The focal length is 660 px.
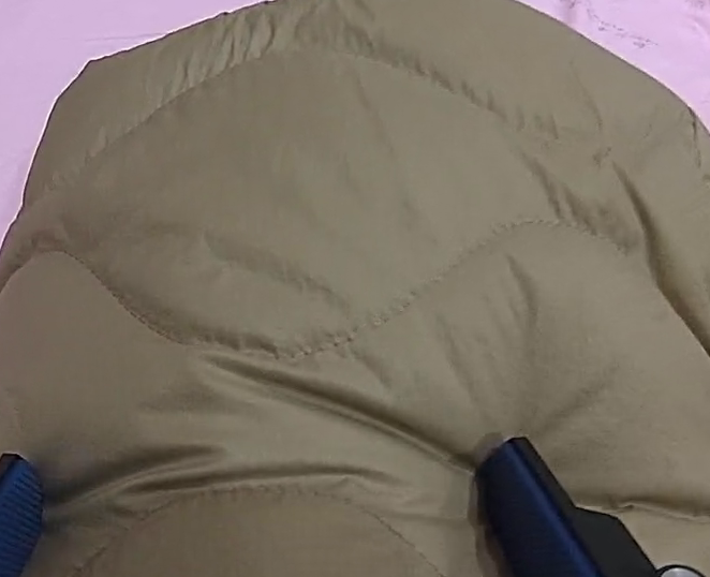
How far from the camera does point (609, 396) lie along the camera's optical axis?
0.12 metres

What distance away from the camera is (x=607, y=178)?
143mm

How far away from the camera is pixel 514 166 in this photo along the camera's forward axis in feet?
0.45

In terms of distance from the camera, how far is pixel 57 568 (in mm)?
100

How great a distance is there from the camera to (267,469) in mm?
101

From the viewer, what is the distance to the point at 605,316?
12.6 cm

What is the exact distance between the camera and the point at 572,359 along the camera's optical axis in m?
0.12

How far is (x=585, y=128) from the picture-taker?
15.0 centimetres

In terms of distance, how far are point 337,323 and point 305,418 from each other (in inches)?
0.68

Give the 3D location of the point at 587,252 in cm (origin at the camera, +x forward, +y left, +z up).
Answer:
(13.3, -4.9, 0.7)

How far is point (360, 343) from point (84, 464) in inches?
2.07

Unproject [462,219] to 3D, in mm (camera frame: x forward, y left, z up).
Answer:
(128, -21, 13)

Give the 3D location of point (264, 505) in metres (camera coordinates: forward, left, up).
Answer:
(0.098, 0.013, -0.034)

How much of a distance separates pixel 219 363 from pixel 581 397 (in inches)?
2.67

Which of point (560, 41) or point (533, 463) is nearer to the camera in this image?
point (533, 463)

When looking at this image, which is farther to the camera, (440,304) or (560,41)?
(560,41)

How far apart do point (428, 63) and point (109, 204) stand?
0.08 m

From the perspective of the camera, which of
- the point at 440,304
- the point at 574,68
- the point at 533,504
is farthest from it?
the point at 574,68

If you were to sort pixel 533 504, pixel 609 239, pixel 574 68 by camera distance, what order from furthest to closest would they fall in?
pixel 574 68
pixel 609 239
pixel 533 504

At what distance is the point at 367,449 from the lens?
0.349 ft

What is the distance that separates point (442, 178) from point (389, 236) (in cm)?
1.9

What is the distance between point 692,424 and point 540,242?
0.05 m

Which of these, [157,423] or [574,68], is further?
[574,68]
